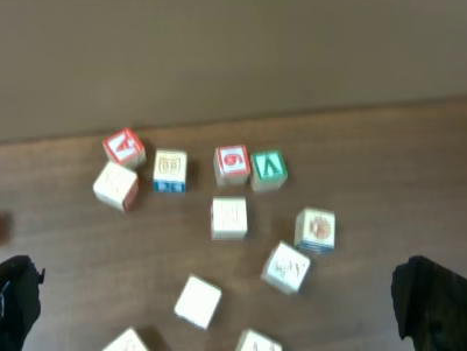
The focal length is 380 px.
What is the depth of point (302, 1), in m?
0.293
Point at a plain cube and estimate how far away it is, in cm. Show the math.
Location: (195, 306)
Endpoints: (188, 321), (208, 283)
Size in pixels = sqrt((208 - 188)**2 + (321 - 283)**2) = 43 px
Actual size ~ 3.3 cm
Distance from the camera = focal length * actual size / size in pixels = 380 * 3.3 / 43 = 29.2 cm
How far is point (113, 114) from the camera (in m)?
0.381
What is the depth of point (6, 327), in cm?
8.2
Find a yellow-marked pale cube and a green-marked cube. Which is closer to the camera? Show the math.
Yellow-marked pale cube: at (288, 264), depth ~ 32.8 cm
Green-marked cube: at (267, 162), depth ~ 37.1 cm
Comparison: 32.8 < 37.1
Closer to the camera: yellow-marked pale cube
